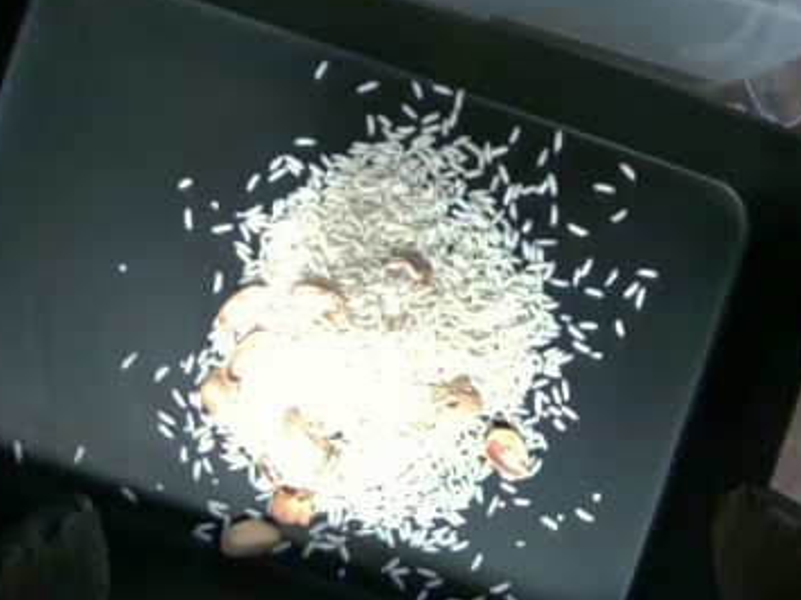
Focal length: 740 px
My fingers reach the black tray located at (111, 43) once I move 9.5cm left, 3.4cm up and 17.3cm forward.
